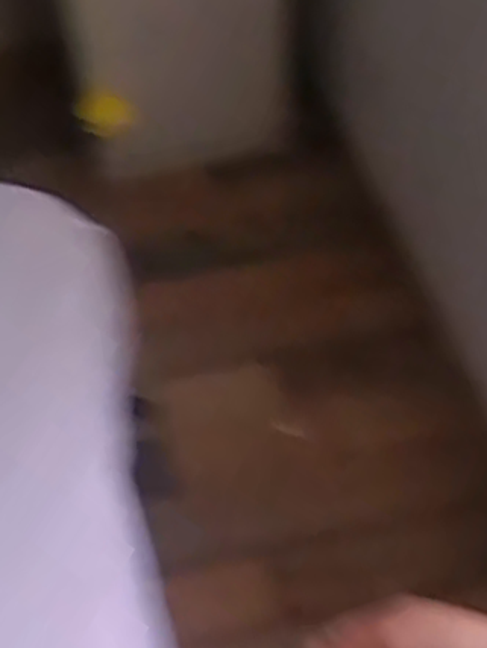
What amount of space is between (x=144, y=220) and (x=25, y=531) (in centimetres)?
145.3

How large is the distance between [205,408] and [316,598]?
0.361 meters

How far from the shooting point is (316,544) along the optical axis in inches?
56.62

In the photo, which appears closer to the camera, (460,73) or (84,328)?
(84,328)

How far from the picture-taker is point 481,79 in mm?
1486

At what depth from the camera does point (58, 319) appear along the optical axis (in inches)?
44.34

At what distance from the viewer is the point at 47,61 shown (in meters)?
1.895

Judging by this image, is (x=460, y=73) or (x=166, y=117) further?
(x=166, y=117)

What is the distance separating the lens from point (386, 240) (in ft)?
6.771

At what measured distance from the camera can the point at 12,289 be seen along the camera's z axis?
115.3 cm

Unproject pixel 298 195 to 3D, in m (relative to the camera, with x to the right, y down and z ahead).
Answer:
(0.120, -0.286, 2.080)

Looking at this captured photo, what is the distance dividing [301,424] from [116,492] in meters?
0.685

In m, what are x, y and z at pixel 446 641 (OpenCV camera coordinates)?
(0.100, 0.157, 0.502)

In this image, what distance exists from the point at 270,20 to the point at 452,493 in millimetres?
934

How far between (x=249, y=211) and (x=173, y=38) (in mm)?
447

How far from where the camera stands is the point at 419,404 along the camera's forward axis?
61.52 inches

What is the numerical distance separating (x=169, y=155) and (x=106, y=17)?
351 mm

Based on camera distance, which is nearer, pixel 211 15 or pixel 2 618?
pixel 2 618

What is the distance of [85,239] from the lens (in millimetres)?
1184

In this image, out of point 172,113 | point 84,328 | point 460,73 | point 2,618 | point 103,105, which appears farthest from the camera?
point 172,113

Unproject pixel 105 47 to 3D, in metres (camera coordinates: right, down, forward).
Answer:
(-0.293, -0.588, 1.942)

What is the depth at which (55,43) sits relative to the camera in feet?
6.093

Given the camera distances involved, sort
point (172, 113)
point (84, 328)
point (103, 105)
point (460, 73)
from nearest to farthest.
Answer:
point (84, 328) → point (460, 73) → point (103, 105) → point (172, 113)
